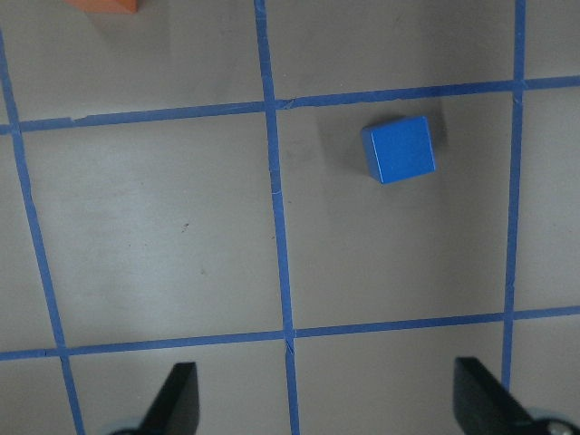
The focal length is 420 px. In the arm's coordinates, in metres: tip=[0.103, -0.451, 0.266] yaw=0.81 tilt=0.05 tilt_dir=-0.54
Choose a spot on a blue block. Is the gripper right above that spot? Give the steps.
Blue block: at (397, 147)
Where the gripper would land: (301, 232)
Gap right in the image: about 0.082 m
Gap up in the image: about 0.084 m
Image right, in the arm's axes = (cos(yaw), sin(yaw)) = (cos(0.81), sin(0.81)) = (0.689, 0.724)
Image up, in the arm's axes = (-sin(yaw), cos(yaw)) = (-0.724, 0.689)
Move = gap right * image right + gap up * image up = 0.082 * (0.689, 0.724) + 0.084 * (-0.724, 0.689) = (-0.004, 0.117) m
Goal = tip + move = (0.103, -0.451) + (-0.004, 0.117) = (0.099, -0.334) m
Distance to move = sqrt((-0.004)^2 + 0.117^2) = 0.117 m
Lined up (within 0.02 m)? 0.117 >= 0.02, so no
